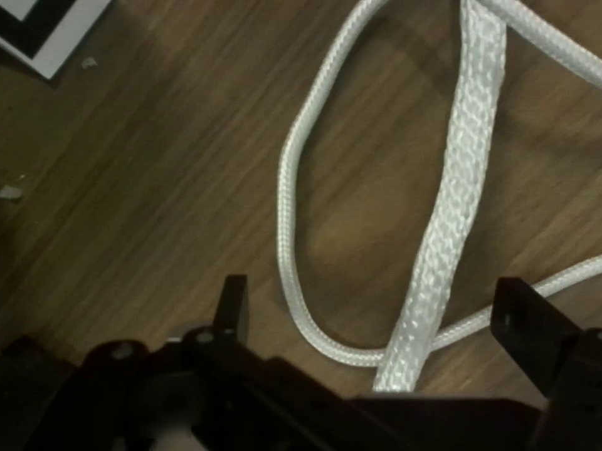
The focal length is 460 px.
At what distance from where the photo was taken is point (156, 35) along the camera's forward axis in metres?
0.166

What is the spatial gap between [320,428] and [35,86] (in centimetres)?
16.1

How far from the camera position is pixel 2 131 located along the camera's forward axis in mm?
172

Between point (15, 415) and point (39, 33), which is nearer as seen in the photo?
point (39, 33)

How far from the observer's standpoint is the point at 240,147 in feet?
0.572

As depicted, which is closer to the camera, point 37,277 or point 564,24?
point 564,24

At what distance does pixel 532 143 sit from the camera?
0.173 m

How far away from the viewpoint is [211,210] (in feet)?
0.591

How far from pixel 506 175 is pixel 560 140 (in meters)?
0.022

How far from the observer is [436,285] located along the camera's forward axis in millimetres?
174

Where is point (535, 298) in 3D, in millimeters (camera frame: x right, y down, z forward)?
(70, 22, 139)

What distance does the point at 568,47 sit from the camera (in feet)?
0.522

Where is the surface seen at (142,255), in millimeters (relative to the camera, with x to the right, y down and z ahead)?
(-64, 12, 184)

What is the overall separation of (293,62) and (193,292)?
0.099 m

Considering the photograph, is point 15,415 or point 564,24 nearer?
point 564,24

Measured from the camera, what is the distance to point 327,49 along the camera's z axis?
0.167 metres

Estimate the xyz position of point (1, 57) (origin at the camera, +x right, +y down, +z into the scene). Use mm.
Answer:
(-109, -61, 165)

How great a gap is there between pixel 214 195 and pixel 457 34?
4.18 inches

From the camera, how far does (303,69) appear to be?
168 millimetres

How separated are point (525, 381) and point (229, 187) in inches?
5.70

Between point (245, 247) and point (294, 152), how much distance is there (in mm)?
43
